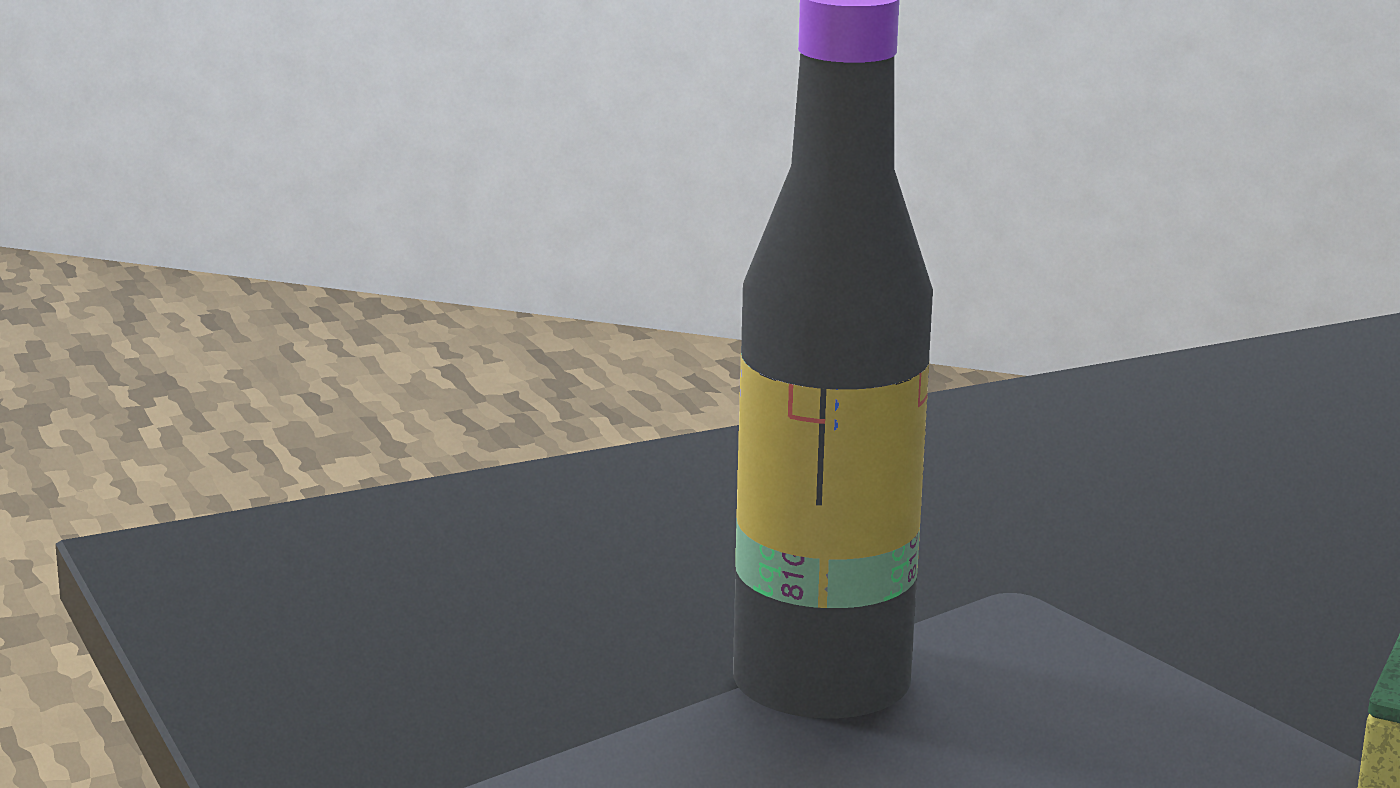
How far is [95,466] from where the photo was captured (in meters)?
3.069

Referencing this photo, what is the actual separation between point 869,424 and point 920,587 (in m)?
0.150

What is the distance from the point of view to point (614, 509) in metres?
0.947

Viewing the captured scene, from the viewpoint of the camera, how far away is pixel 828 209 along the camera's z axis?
0.738m

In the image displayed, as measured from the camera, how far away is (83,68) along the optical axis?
371.2cm

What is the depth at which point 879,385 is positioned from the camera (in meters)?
0.750

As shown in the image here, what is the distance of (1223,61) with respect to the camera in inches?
125.43

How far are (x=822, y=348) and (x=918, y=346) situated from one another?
33mm

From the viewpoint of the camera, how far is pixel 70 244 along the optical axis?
383.2 centimetres

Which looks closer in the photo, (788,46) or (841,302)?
(841,302)

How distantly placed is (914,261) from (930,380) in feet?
8.727

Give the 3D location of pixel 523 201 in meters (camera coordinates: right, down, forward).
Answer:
(-0.259, -0.282, 3.565)

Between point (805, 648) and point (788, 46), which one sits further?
point (788, 46)

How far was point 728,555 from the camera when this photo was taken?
0.910 m

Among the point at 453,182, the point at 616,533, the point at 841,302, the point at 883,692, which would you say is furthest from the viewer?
the point at 453,182

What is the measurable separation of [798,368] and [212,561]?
0.267 metres

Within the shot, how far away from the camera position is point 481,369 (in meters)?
3.408

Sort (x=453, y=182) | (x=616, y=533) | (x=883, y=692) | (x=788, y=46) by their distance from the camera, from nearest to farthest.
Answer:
(x=883, y=692) < (x=616, y=533) < (x=788, y=46) < (x=453, y=182)

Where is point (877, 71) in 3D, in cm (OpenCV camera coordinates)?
(5.3, -9.7, 72.9)

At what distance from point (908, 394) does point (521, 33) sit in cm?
278.2

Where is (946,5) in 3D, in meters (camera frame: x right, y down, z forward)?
(0.332, -0.523, 3.272)

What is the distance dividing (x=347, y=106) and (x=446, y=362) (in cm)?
44.8

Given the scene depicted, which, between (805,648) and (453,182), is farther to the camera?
(453,182)
